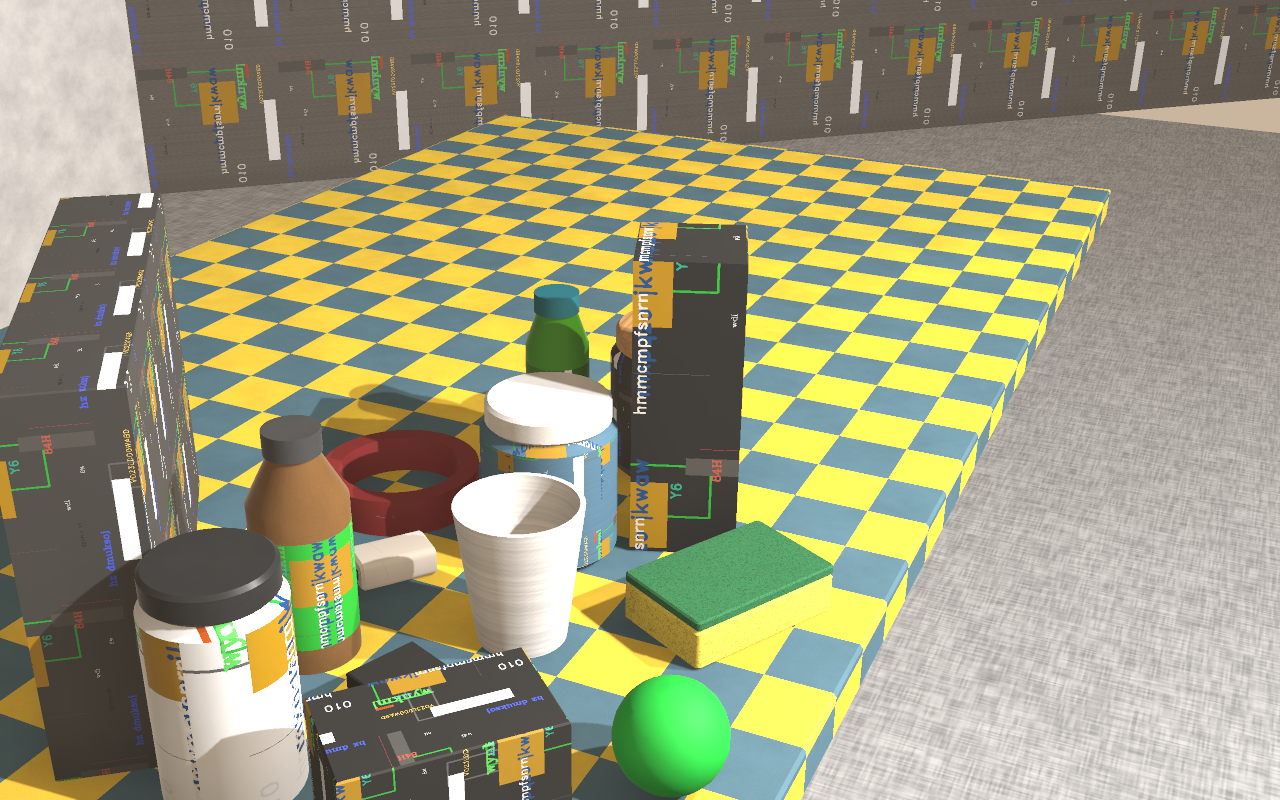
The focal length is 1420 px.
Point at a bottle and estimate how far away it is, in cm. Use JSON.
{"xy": [309, 539], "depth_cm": 70.7}
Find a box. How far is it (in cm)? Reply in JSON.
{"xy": [686, 382], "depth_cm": 80.8}
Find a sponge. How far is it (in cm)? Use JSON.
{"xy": [727, 592], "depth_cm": 76.0}
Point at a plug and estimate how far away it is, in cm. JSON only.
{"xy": [394, 560], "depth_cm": 81.2}
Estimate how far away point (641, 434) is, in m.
0.824
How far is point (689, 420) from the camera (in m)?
0.818
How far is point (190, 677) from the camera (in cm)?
59.3
